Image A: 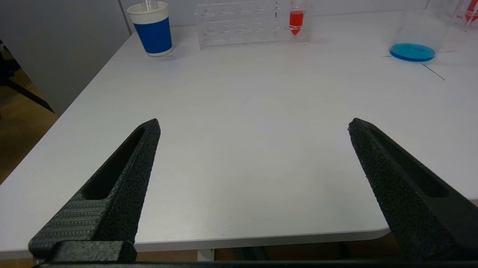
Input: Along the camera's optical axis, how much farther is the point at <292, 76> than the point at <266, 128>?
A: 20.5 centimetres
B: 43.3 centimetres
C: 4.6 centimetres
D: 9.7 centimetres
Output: D: 9.7 centimetres
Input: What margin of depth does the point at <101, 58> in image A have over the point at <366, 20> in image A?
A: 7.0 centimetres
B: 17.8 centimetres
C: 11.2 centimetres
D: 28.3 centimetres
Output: B: 17.8 centimetres
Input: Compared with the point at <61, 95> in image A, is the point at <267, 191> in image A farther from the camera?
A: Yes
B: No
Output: B: No
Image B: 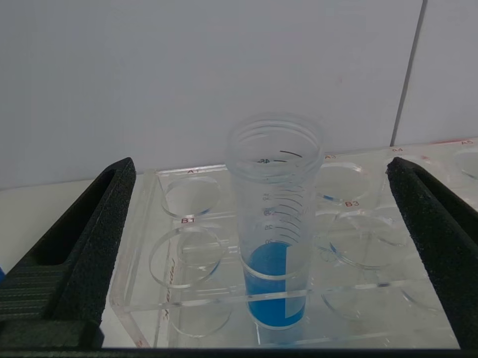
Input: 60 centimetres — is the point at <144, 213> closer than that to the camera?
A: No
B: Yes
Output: B: Yes
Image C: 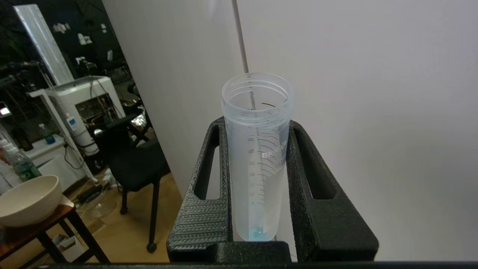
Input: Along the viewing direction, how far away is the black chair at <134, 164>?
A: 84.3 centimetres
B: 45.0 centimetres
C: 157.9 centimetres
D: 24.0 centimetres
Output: C: 157.9 centimetres
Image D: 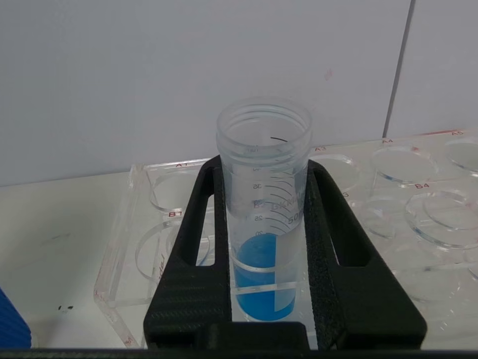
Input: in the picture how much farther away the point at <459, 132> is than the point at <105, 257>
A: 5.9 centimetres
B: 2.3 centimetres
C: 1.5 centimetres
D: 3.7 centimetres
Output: A: 5.9 centimetres
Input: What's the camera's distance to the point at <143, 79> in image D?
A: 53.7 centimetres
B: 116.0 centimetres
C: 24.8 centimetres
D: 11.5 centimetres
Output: C: 24.8 centimetres
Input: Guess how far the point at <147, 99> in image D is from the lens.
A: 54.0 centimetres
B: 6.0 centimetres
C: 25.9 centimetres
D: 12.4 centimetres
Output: C: 25.9 centimetres
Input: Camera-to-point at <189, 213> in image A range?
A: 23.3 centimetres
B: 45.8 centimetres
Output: A: 23.3 centimetres
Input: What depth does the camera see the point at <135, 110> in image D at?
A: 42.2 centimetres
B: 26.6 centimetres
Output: B: 26.6 centimetres
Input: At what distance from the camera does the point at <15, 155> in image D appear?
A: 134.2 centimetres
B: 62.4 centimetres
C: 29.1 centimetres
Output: C: 29.1 centimetres
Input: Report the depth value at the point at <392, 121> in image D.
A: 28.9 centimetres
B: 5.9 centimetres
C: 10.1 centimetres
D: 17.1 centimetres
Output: A: 28.9 centimetres
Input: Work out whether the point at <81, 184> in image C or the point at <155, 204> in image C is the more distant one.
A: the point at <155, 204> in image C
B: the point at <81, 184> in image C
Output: B: the point at <81, 184> in image C
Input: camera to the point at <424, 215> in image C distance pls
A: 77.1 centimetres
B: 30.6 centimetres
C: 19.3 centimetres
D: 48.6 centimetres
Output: B: 30.6 centimetres
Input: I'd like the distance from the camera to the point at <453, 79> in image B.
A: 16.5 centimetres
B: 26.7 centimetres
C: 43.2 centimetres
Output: B: 26.7 centimetres
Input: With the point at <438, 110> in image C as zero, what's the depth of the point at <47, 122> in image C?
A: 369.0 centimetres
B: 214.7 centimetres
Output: B: 214.7 centimetres
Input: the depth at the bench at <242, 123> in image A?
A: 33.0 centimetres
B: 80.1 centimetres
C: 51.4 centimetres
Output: A: 33.0 centimetres
